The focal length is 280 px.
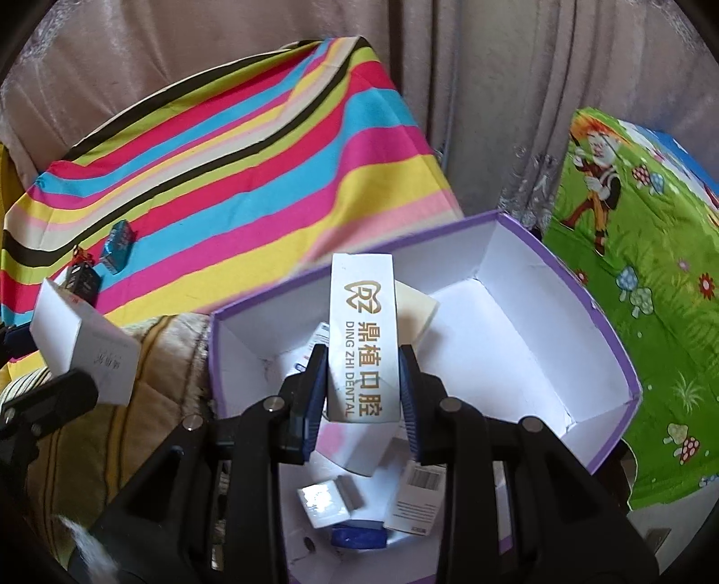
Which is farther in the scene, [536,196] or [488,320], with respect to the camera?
[536,196]

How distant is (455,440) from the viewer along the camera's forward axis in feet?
0.205

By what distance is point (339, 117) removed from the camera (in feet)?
0.993

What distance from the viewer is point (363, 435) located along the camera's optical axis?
7.99 inches

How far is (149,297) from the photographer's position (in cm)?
22.1

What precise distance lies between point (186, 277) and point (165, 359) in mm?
106

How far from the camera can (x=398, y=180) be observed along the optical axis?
254 mm

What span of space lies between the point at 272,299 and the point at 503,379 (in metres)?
0.251

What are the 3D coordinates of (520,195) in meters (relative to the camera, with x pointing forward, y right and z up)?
(0.869, 0.576, 0.312)

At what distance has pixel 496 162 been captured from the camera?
2.705 ft

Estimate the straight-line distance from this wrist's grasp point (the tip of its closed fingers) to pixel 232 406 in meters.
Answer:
0.119

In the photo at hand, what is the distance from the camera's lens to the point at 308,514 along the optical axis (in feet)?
0.532

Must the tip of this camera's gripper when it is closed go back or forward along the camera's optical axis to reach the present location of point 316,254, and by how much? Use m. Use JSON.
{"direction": "forward", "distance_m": 0.089}

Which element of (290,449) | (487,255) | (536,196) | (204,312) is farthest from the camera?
(536,196)

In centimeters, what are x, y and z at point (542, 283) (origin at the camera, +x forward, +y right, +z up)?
(23.9, 18.0, -0.4)

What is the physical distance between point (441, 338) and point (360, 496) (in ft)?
0.627

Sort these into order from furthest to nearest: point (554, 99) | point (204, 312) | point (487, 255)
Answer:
point (554, 99)
point (487, 255)
point (204, 312)

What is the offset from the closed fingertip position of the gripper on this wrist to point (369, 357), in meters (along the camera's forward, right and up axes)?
(-0.018, 0.001, 0.004)

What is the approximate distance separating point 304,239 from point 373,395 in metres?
0.174

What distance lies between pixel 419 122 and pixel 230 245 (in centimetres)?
54.1

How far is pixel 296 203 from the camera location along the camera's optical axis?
27.4cm

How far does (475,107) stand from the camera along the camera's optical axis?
0.623m

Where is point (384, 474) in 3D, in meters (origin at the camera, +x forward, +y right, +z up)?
(0.215, 0.019, -0.185)

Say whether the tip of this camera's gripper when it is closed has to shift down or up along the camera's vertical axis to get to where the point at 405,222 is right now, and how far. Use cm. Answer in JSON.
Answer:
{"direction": "up", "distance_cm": 8.9}

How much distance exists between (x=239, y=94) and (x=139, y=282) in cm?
51.6

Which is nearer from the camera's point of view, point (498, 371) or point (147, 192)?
point (498, 371)
